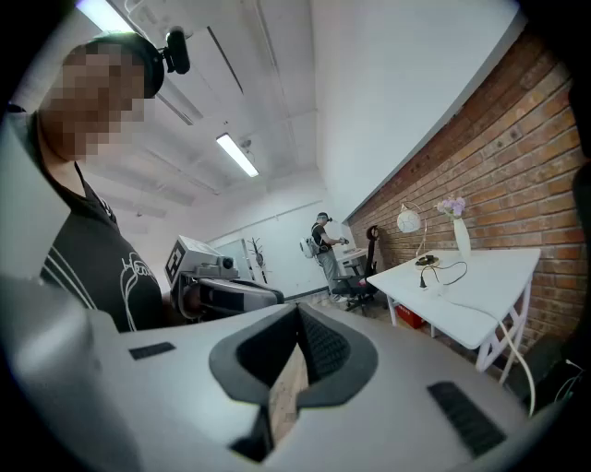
The ceiling strip light located at (237, 155) is it farther from camera than the spot at (243, 239)? Reply YES or NO. NO
How far away from the viewer does the spot at (311, 127) sit in m? Tell me briefly. Around 2.23 m.
depth of the spot at (391, 169)
Use m. Answer in a sentence. I'd say 0.89 m.
